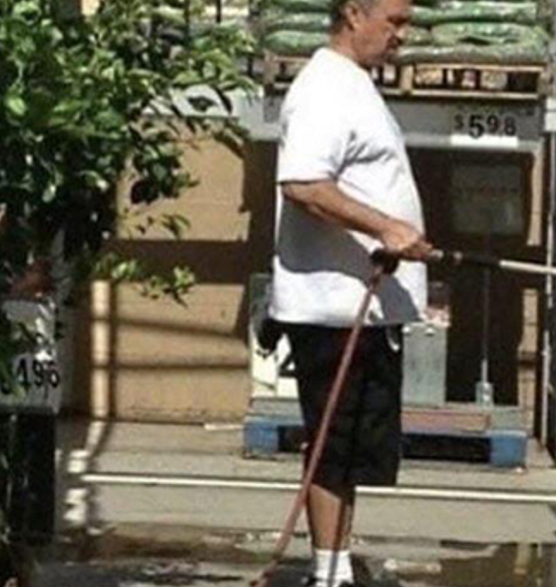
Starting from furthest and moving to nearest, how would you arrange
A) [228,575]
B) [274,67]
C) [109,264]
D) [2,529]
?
[274,67] → [228,575] → [109,264] → [2,529]

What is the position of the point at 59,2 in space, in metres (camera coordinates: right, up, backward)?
(-0.50, 0.66, -7.05)

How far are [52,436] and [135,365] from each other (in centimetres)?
454

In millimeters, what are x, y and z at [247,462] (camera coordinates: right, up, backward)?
(-121, -660, -12048)

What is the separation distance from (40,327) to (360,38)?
1.95 meters

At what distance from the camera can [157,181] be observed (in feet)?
24.5

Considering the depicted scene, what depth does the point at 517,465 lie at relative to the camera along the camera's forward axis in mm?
12219

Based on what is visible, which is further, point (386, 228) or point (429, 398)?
point (429, 398)

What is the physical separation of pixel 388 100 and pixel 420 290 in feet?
11.2

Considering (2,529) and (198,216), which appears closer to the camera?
(2,529)

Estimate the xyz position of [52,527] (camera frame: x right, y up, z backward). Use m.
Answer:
(-0.69, -0.72, -9.47)

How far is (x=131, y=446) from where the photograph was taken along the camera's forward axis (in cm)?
1241

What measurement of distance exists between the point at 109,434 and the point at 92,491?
1515 mm

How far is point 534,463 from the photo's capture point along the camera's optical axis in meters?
12.5

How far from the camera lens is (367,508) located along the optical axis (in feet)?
36.3

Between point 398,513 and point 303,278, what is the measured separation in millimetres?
2532

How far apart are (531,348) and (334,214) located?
4.69 meters

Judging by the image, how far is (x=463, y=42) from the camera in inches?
475

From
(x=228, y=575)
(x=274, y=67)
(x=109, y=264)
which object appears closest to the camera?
(x=109, y=264)

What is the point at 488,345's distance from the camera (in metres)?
13.0

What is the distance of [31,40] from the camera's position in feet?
21.2

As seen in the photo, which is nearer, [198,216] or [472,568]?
[472,568]

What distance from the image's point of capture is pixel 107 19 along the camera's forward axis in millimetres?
7402
